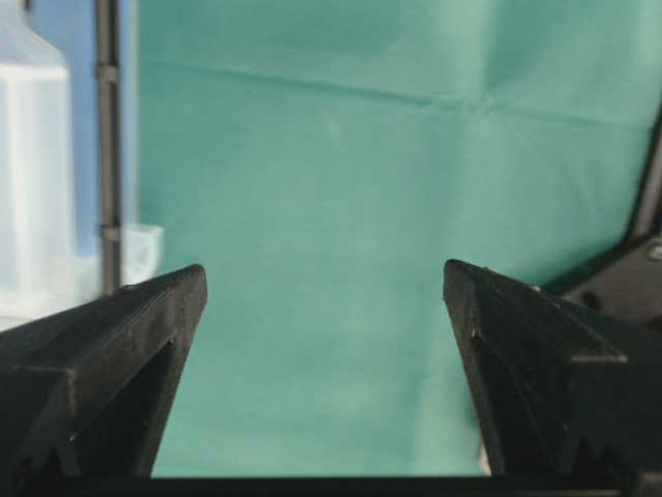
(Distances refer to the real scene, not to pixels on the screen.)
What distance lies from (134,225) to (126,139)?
4.6cm

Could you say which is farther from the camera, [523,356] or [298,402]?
[298,402]

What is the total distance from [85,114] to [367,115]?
0.146m

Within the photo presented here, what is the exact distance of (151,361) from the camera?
0.430 ft

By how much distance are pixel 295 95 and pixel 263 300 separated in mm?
114

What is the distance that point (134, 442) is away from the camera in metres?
0.121

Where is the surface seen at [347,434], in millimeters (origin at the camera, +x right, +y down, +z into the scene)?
(12, 107, 404)

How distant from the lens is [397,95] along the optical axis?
0.335 meters

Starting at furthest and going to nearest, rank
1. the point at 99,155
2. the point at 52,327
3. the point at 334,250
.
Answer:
the point at 334,250
the point at 99,155
the point at 52,327

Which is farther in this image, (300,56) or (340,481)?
(300,56)

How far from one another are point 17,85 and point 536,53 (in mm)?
239

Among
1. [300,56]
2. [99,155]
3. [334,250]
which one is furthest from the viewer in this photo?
[334,250]

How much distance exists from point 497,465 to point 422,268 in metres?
0.242

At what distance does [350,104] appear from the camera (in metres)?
0.338

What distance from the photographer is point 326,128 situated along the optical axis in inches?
13.49

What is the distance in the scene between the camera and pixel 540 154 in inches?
13.35

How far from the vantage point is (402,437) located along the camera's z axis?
1.317ft

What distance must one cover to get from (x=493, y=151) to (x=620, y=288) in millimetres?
92

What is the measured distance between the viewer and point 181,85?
340 mm

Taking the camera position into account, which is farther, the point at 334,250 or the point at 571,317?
the point at 334,250

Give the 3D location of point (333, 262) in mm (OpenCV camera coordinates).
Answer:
(3, 3, 367)

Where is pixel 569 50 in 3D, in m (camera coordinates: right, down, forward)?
(0.116, -0.099, 0.322)

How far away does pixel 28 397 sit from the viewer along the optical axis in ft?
0.275
